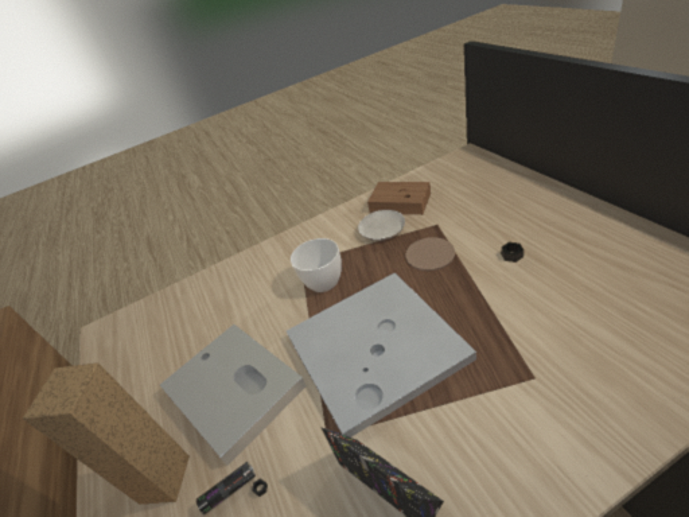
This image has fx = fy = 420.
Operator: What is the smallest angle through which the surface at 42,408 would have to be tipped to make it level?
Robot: 1°.
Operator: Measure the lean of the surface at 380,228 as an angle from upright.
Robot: 90°.
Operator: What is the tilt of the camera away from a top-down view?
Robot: 51°.
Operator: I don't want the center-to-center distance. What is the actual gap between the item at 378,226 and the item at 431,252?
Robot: 4 cm.
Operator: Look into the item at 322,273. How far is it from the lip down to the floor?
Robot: 6 cm.
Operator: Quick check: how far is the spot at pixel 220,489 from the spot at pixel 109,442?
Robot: 15 cm.
